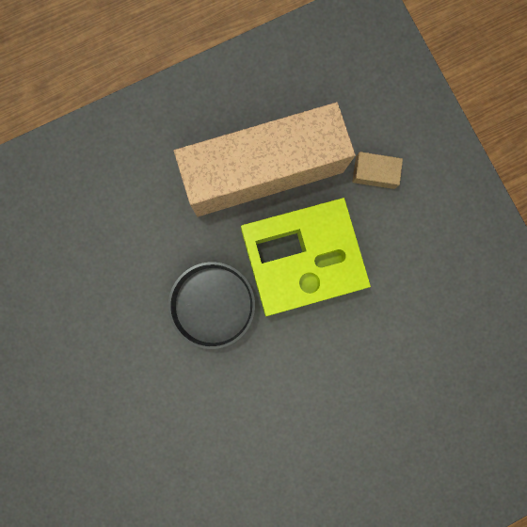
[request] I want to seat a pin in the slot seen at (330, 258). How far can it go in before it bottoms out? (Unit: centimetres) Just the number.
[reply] 2.3
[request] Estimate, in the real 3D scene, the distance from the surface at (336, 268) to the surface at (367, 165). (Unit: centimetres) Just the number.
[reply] 12.6
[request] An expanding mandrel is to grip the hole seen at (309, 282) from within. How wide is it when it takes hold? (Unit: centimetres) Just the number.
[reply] 2.3
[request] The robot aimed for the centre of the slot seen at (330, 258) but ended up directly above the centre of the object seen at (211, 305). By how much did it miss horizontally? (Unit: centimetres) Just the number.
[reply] 13.8
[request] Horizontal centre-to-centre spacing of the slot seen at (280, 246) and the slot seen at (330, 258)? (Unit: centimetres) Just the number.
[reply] 5.5
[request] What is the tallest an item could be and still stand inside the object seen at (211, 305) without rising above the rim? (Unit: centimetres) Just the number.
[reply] 2.1
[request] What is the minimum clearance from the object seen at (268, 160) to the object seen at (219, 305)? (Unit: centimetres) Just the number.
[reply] 5.7
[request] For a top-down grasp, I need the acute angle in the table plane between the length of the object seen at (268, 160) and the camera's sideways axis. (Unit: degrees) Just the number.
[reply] 18
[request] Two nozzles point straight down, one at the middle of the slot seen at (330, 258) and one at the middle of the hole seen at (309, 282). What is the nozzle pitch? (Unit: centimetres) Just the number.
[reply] 3.5
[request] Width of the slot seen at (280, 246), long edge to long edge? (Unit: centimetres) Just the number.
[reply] 2.6
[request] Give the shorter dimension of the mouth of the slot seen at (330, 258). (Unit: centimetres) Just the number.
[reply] 1.5
